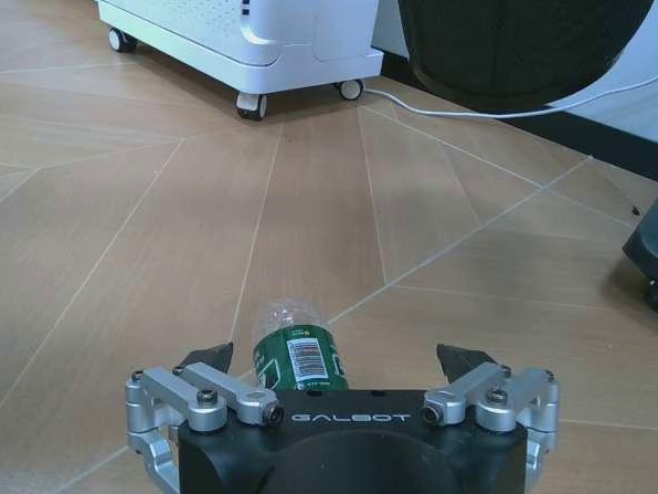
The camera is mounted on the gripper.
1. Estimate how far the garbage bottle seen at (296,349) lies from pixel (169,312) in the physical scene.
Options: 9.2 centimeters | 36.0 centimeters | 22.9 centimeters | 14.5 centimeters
14.5 centimeters
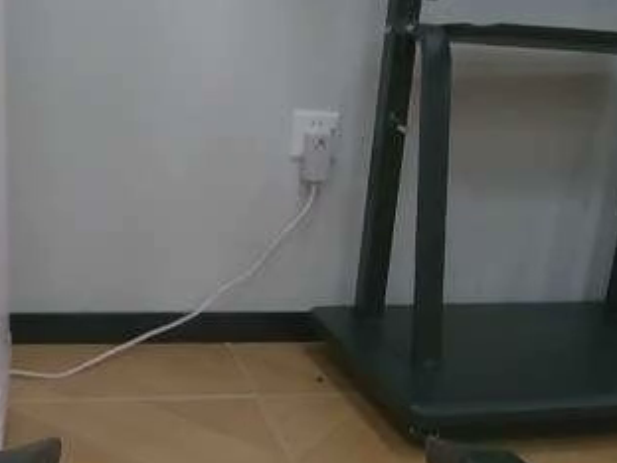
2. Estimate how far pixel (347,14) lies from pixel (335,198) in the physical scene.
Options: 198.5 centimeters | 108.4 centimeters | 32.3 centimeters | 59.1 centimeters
32.3 centimeters
